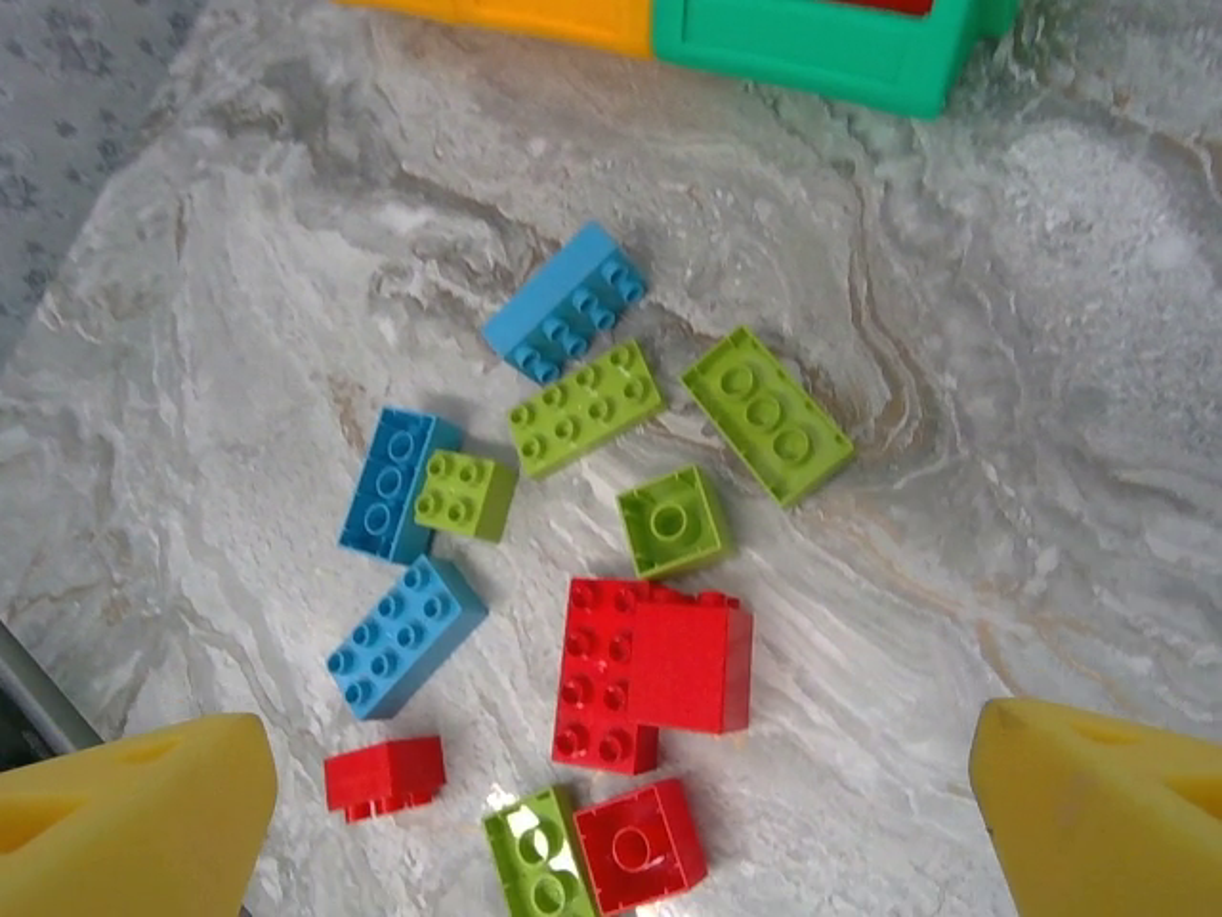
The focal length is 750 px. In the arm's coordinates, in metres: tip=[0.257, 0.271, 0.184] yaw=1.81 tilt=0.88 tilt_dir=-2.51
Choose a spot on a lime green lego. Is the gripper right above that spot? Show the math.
Lime green lego: at (774, 425)
Spot straight below the gripper: (842, 729)
Gap right in the image ≈ -0.009 m
Gap up in the image ≈ 0.101 m
Image right, in the arm's axes = (cos(yaw), sin(yaw)) = (cos(1.81), sin(1.81)) = (-0.237, 0.972)
Image up, in the arm's axes = (-sin(yaw), cos(yaw)) = (-0.972, -0.237)
Move = gap right × image right + gap up × image up = -0.009 × (-0.237, 0.972) + 0.101 × (-0.972, -0.237) = (-0.096, -0.033) m
Goal = tip + move = (0.257, 0.271) + (-0.096, -0.033) = (0.161, 0.238) m
Length of the move = √((-0.096)² + (-0.033)²) = 0.102 m
Lined up (within 0.02 m)? 0.102 ≥ 0.02, so no
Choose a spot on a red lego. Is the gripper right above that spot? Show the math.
Red lego: at (396, 774)
Spot straight below the gripper: (842, 729)
Gap right in the image ≈ -0.154 m
Gap up in the image ≈ -0.013 m
Image right, in the arm's axes = (cos(yaw), sin(yaw)) = (cos(1.81), sin(1.81)) = (-0.237, 0.972)
Image up, in the arm's axes = (-sin(yaw), cos(yaw)) = (-0.972, -0.237)
Move = gap right × image right + gap up × image up = -0.154 × (-0.237, 0.972) + (-0.013) × (-0.972, -0.237) = (0.049, -0.147) m
Goal = tip + move = (0.257, 0.271) + (0.049, -0.147) = (0.306, 0.124) m
Length of the move = √(0.049² + (-0.147)²) = 0.155 m
Lined up (within 0.02 m)? 0.155 ≥ 0.02, so no
